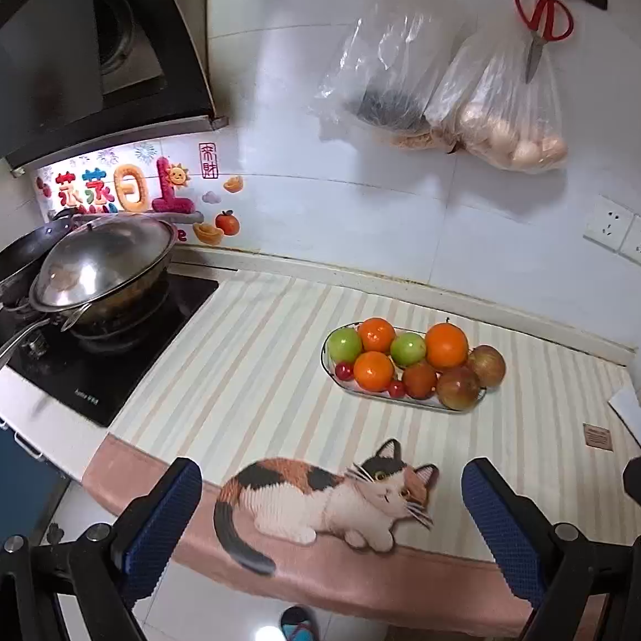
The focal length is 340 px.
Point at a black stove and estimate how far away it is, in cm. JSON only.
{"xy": [91, 378], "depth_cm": 52.6}
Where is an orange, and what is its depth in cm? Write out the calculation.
Location: (375, 371)
Endpoints: (353, 371), (394, 371)
Size in pixels = 394 − 353 = 41 px
Physical size ≈ 6.1 cm
Depth = focal length × physical size / size in pixels = 340 × 6.1 / 41 = 50.6 cm
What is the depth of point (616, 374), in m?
0.582
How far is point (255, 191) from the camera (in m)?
0.615
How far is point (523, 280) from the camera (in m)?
0.584
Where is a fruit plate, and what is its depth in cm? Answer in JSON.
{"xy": [430, 403], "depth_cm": 51.9}
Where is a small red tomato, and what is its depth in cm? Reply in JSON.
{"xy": [344, 373], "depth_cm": 51.9}
